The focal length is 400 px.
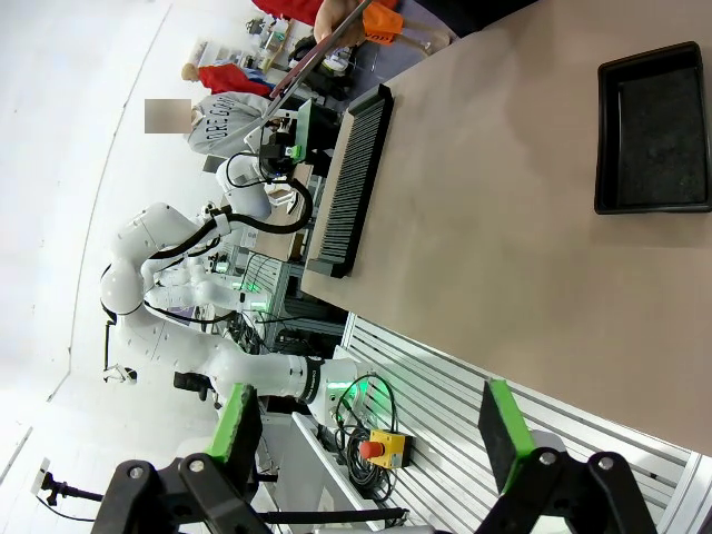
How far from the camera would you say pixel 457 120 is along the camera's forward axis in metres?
0.658

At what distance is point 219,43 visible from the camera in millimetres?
4363

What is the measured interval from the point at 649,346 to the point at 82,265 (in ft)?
17.538

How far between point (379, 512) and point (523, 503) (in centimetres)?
72.1

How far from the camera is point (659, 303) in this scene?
0.980 feet

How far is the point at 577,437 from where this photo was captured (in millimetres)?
465

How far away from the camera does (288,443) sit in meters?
1.257

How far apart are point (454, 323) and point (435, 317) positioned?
48mm

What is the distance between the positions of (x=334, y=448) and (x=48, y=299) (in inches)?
189.84

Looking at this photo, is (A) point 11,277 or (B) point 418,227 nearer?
(B) point 418,227

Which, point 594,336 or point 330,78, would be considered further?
point 330,78

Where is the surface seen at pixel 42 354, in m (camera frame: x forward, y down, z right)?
(4.022, 1.028, -4.119)

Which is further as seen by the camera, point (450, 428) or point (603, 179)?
point (450, 428)

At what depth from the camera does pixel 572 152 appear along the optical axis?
427 millimetres

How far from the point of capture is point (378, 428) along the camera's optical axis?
0.923 metres

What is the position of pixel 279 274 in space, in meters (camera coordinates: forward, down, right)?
(2.073, -0.008, -0.408)

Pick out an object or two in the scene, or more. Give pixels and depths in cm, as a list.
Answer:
- table [500, 167]: 54.4 cm

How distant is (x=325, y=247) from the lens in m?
1.012
